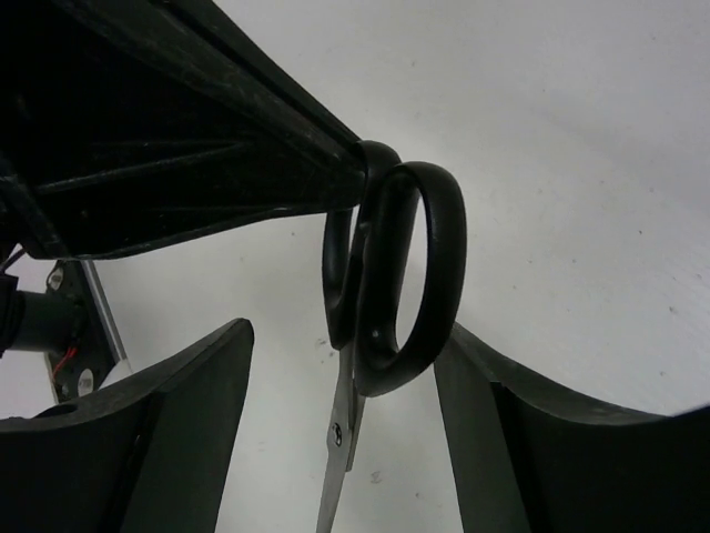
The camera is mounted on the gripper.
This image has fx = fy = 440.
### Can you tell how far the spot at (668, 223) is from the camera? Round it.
about 19 cm

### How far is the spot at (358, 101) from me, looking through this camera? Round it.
about 32 cm

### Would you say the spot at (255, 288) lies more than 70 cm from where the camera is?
no

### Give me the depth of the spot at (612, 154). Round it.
about 21 cm

